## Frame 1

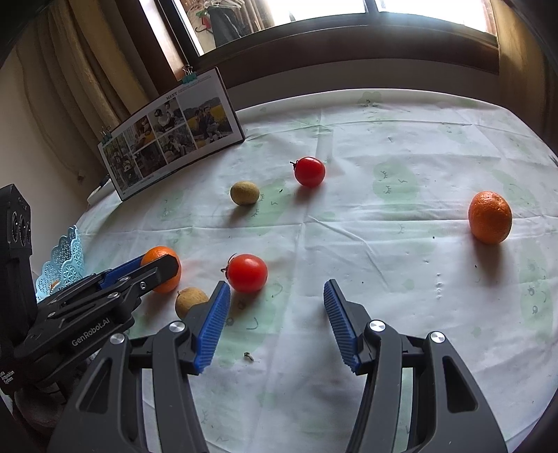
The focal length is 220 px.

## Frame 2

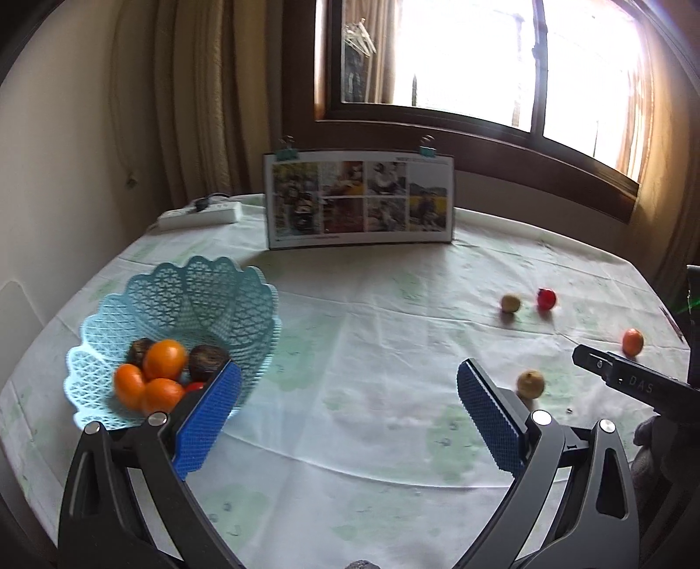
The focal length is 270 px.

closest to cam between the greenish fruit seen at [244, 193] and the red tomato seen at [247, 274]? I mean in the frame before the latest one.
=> The red tomato is closest.
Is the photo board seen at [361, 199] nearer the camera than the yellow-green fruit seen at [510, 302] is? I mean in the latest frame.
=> no
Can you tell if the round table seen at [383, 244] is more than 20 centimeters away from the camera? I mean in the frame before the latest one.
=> no
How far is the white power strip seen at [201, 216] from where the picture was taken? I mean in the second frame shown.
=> 45.6 centimeters from the camera.
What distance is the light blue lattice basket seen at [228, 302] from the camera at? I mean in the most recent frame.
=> About 25.3 centimeters from the camera.
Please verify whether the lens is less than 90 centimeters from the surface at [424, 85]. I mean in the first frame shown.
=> yes
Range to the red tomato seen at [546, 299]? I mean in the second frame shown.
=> It's roughly 27.6 centimeters from the lens.
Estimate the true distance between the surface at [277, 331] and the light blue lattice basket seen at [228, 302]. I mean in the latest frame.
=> They're about 10.6 centimeters apart.
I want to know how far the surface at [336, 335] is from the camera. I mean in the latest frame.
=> 25.6 centimeters, roughly.
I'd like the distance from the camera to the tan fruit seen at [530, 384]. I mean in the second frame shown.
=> It's 18.0 centimeters away.
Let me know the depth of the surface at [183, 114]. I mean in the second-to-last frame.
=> 30.0 centimeters or so.
